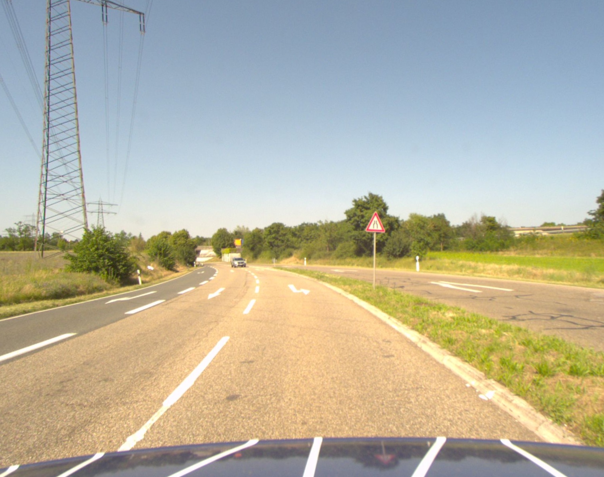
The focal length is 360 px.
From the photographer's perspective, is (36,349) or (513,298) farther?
(513,298)

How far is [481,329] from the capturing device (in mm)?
6527

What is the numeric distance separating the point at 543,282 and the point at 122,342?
744 inches

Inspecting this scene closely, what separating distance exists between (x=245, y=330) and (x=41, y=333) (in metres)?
5.07

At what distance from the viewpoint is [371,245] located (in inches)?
1826

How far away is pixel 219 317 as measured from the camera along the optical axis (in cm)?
1030

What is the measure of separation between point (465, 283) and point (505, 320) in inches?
386

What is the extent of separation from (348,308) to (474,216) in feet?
197

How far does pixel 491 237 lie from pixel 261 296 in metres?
59.3

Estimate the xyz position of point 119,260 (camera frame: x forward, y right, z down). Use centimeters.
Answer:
(2567, -1245, 153)

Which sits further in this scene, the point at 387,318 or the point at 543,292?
the point at 543,292

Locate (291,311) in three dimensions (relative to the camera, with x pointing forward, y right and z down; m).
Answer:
(10.61, -0.27, 2.14)

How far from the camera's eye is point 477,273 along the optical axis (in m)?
23.6

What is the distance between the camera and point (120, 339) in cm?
791

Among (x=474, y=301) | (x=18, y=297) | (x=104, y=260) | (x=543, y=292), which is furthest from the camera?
(x=104, y=260)

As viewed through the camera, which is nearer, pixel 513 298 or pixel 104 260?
pixel 513 298

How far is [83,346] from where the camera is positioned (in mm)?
7379

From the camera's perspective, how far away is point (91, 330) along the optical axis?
29.6 ft

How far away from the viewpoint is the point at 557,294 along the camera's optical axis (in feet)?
39.5

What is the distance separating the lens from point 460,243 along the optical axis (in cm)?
6433

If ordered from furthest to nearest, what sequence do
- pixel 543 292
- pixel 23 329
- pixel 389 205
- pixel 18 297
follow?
pixel 389 205, pixel 18 297, pixel 543 292, pixel 23 329

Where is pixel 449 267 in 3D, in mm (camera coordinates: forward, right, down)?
(27889, 11607, 2299)

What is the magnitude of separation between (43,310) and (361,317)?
11.0m
